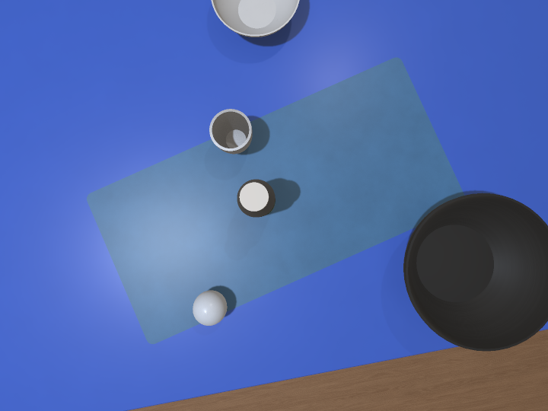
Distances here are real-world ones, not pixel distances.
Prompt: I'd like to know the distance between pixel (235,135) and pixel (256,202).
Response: 5.4 in.

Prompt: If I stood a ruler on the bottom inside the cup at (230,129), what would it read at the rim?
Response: 1.9 in.

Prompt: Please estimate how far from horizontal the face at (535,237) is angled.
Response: 65 deg.

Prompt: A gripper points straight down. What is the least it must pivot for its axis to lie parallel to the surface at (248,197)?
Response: 90 deg.

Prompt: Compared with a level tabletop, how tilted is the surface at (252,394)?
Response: 0 deg.

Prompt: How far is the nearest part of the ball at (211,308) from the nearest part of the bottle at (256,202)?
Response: 4.2 in.

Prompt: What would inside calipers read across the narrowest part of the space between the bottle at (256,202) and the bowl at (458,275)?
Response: 6.4 in.

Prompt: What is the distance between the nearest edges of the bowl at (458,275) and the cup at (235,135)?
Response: 8.7 in.

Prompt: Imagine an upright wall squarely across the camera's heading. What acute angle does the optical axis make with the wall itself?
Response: 2 deg.

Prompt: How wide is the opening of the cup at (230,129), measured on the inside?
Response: 1.7 in.

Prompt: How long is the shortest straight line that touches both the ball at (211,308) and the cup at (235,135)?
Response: 6.9 in.

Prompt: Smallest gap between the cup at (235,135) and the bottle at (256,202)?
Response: 1.6 in.

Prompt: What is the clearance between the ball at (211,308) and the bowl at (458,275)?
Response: 8.6 in.

